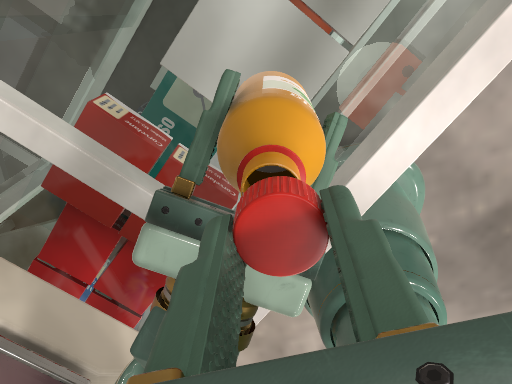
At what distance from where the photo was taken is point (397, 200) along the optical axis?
0.926m

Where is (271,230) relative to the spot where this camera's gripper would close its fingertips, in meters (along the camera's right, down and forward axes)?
(-0.004, 0.001, -0.014)

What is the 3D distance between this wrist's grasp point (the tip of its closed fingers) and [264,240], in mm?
15

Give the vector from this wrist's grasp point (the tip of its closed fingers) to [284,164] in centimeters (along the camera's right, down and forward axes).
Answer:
(0.3, -2.4, 2.4)

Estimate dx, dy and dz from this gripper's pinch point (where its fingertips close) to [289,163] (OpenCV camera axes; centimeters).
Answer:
(0.6, -2.5, 3.0)

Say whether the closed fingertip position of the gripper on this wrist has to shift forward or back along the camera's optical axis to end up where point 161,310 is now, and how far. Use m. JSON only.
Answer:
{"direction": "forward", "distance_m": 0.031}

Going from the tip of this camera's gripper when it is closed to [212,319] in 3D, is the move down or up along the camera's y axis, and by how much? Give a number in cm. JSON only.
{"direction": "down", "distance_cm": 2.0}

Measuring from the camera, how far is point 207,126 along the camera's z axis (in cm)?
24.7

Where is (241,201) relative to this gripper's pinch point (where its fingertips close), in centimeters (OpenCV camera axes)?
(-1.5, -0.9, -0.6)

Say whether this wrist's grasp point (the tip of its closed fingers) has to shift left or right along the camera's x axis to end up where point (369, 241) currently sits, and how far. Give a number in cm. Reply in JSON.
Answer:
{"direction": "right", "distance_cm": 2.1}

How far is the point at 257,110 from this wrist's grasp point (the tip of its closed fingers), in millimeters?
83

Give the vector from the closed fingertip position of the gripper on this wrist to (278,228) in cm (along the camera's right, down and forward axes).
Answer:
(-0.2, 0.0, -1.5)

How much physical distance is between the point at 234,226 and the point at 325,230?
0.031 metres

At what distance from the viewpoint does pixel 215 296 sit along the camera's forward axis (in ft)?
0.352

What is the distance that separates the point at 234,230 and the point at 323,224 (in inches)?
1.20

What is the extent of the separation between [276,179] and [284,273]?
3.4 cm

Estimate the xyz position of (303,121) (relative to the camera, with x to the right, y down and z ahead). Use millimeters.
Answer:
(25, -38, 214)

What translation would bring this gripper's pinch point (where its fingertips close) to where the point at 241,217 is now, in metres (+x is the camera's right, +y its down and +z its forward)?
(-0.015, -0.003, -0.016)

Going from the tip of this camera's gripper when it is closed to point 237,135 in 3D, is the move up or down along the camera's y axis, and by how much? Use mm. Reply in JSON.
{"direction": "up", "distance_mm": 42}

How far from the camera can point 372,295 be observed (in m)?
0.088
